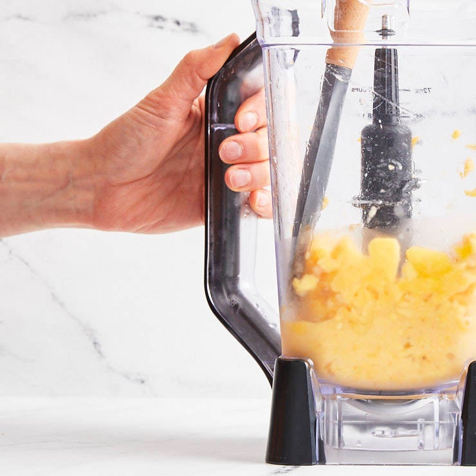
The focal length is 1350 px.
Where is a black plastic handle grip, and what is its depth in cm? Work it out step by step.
Location: (235, 219)
Edges: (235, 49), (269, 382)
Apparent size = √((269 - 235)² + (382 - 49)²) = 335 px
Actual size ≈ 20.9 cm
Depth = focal length × actual size / apparent size = 1350 × 20.9 / 335 = 84.2 cm
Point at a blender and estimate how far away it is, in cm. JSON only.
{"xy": [371, 222], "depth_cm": 76.1}
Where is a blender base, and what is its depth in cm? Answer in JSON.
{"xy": [386, 421], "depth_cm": 76.1}
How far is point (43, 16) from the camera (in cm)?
115.7
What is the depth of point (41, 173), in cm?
104.0
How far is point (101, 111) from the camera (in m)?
1.16
